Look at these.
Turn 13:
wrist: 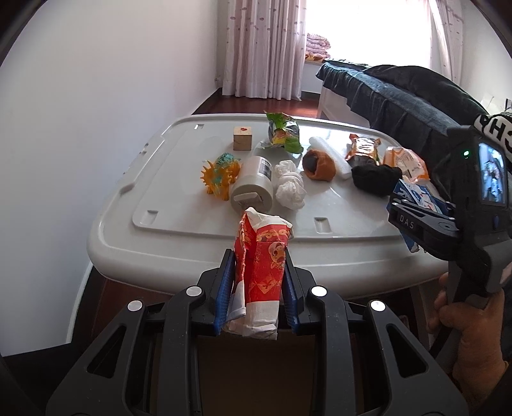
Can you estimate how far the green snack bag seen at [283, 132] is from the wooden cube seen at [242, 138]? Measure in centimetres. 7.5
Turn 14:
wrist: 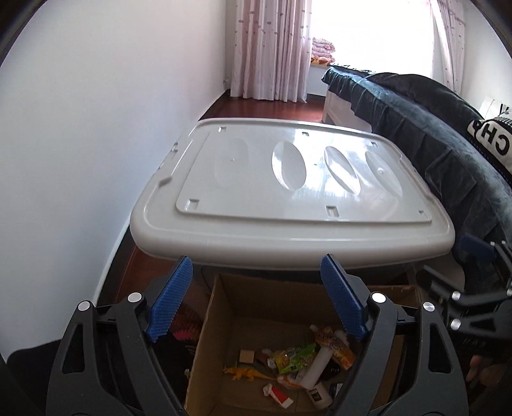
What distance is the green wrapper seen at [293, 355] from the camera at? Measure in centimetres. 36.0
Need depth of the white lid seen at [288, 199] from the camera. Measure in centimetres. 31.7
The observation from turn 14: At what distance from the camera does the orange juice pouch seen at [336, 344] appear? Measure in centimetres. 37.3
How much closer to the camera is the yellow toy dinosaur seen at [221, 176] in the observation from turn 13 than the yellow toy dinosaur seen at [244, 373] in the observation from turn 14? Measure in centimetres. 11.0
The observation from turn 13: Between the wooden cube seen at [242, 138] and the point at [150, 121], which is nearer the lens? wooden cube seen at [242, 138]
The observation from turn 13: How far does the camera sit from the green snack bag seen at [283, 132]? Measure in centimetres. 31.8
